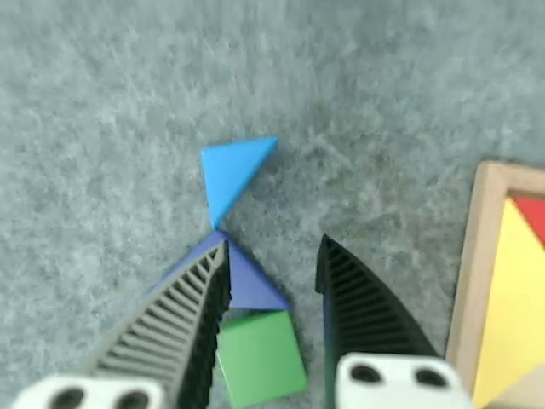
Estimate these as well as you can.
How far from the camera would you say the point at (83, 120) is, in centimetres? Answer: 16.9cm
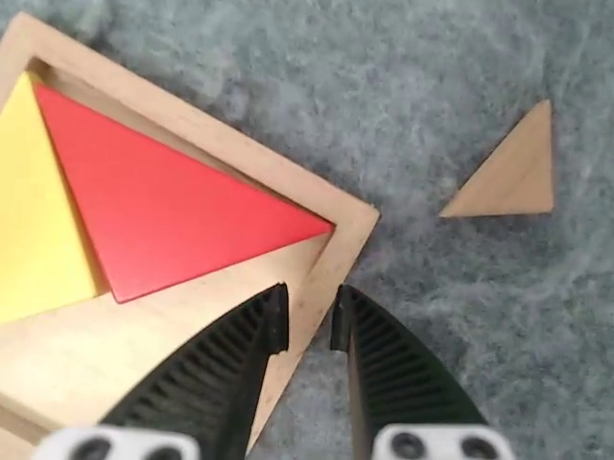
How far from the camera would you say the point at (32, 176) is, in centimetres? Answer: 12.9cm
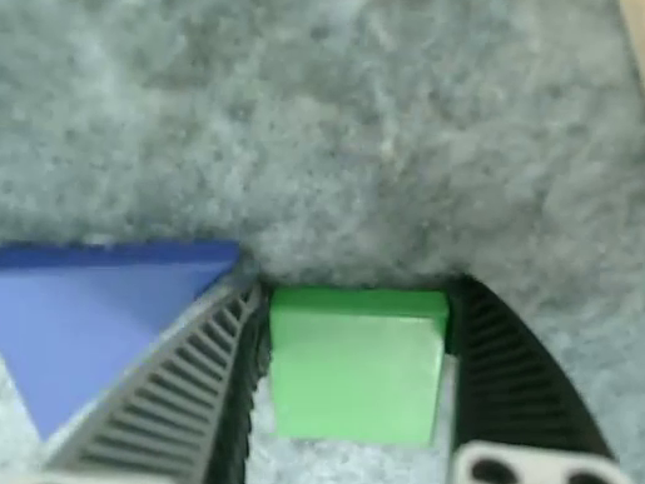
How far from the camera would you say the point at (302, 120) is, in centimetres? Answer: 9.3cm
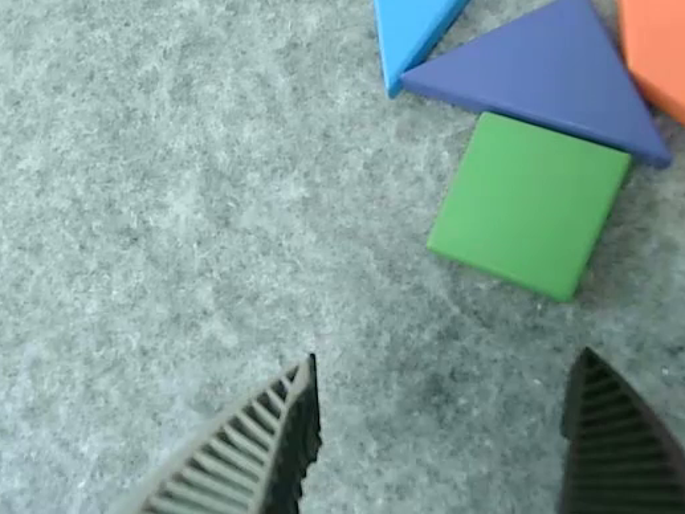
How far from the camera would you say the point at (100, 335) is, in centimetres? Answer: 15.8cm
